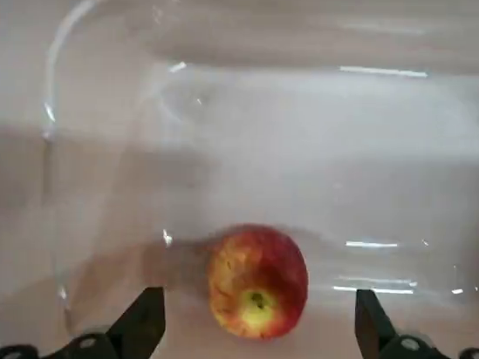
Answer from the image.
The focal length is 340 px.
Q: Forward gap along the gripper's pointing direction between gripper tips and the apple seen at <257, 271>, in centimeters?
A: About 4.8 cm, forward only.
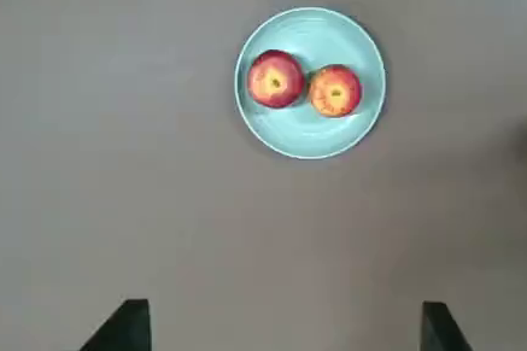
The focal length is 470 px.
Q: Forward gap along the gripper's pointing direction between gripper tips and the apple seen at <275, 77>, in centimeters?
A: About 43.1 cm, forward only.
